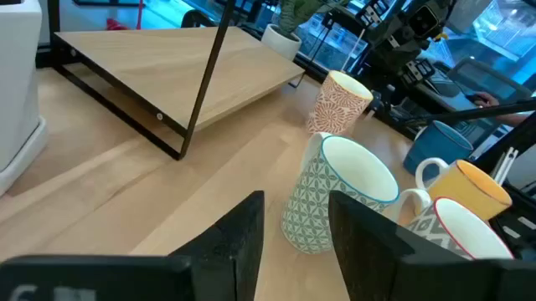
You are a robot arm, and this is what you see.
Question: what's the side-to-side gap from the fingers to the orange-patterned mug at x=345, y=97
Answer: 0.108 meters right, roughly.

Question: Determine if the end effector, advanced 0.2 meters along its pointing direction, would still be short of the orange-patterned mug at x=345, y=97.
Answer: Yes

